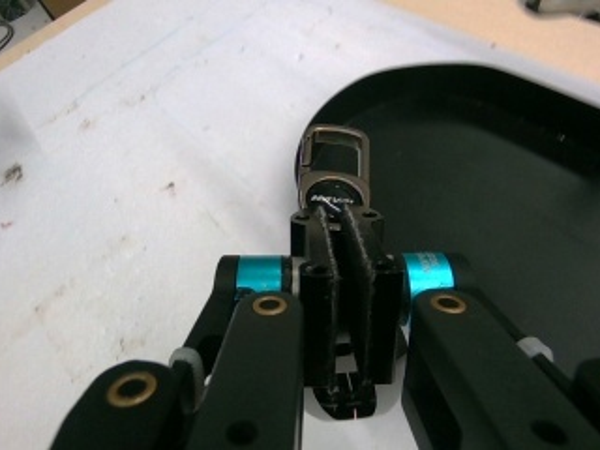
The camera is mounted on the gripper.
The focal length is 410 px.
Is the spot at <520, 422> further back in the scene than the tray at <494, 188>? No.
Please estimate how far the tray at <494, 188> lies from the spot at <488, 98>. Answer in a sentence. distance from the tray at <494, 188> to the spot at <488, 98> is roughly 6.7 cm
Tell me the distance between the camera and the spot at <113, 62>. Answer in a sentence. The depth of the spot at <113, 62> is 39.7 cm.
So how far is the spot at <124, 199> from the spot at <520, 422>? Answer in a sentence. The direct distance between the spot at <124, 199> and the spot at <520, 422> works out to 29.4 cm.
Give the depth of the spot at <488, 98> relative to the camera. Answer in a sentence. Measured from the camera, the spot at <488, 98> is 26.8 cm away.
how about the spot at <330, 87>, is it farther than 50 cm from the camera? No.
